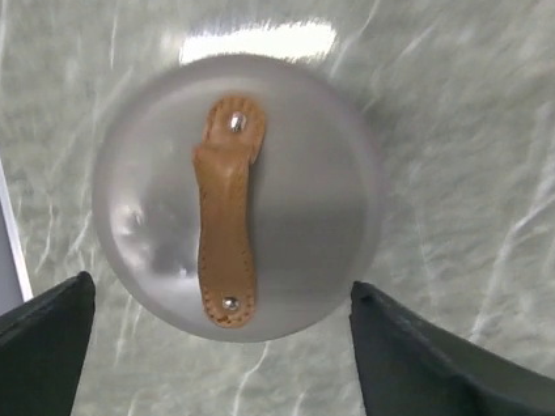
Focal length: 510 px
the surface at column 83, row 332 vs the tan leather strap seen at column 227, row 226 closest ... The surface at column 83, row 332.
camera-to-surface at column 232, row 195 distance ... 6.5 inches.
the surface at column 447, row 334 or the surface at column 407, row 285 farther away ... The surface at column 407, row 285.
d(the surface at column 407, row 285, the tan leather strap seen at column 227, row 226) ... 8.4 inches.
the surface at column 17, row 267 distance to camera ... 14.5 inches.
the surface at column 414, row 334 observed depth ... 4.0 inches.
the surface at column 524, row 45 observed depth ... 12.4 inches.
